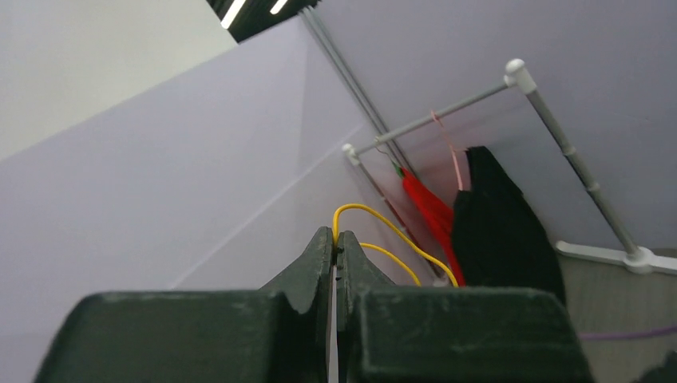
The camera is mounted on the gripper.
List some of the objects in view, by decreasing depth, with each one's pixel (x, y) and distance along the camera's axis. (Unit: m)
1. red garment: [438, 217], 0.927 m
2. black garment: [497, 239], 0.785 m
3. metal clothes rack: [638, 259], 0.759 m

